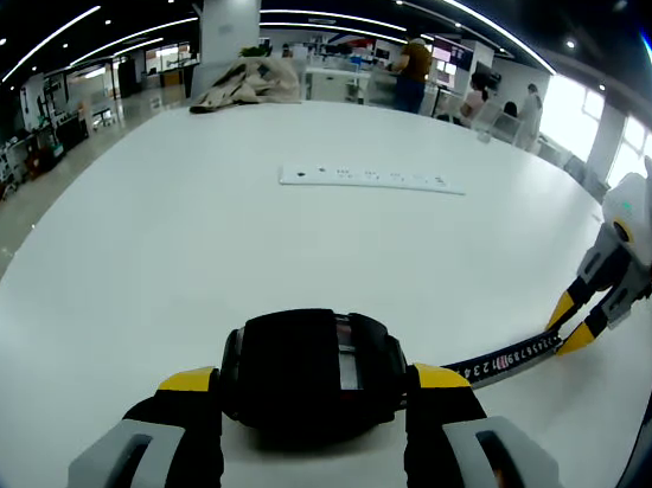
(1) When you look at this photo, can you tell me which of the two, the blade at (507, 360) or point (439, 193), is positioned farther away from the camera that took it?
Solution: point (439, 193)
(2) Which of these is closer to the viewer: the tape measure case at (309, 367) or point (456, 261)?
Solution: tape measure case at (309, 367)
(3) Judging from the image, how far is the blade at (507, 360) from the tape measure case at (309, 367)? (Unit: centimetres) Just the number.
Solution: 17.7
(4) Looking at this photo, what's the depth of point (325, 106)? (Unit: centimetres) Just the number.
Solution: 72.3
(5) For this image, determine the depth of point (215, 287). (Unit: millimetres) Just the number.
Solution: 190
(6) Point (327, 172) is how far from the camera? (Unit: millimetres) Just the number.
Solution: 355
